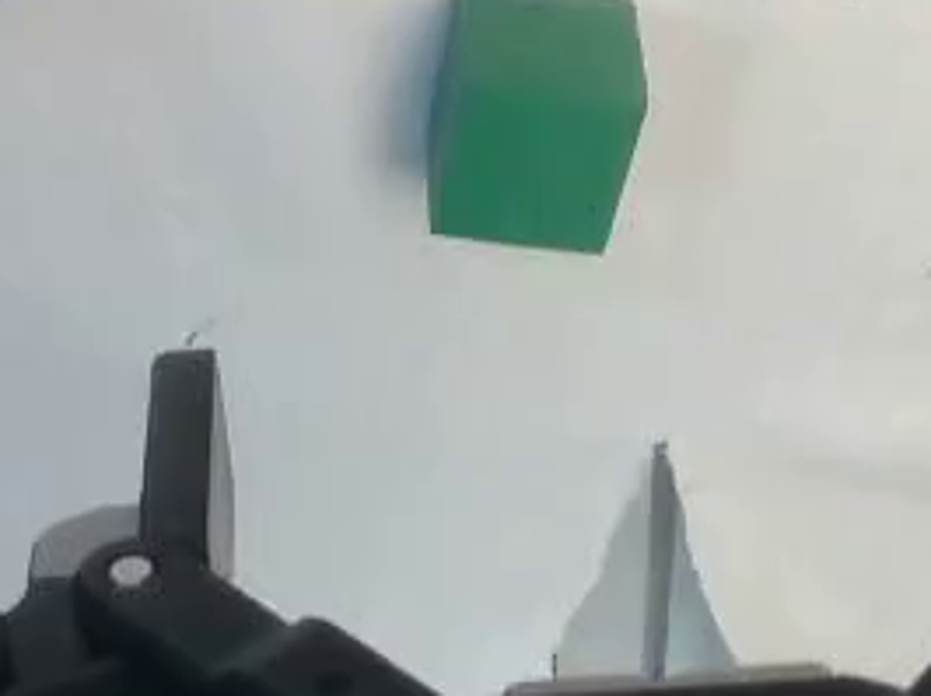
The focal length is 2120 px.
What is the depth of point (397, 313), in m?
0.659
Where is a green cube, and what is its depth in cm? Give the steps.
Pixel: (537, 99)
Edge pixels: (434, 101), (638, 131)
Size in pixels = √((638 - 434)² + (131 - 101)²) = 206 px
True size ≈ 5.5 cm
Depth = focal length · true size / size in pixels = 2120 · 5.5 / 206 = 56.6 cm
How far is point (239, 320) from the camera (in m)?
0.662
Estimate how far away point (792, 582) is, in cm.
74.2
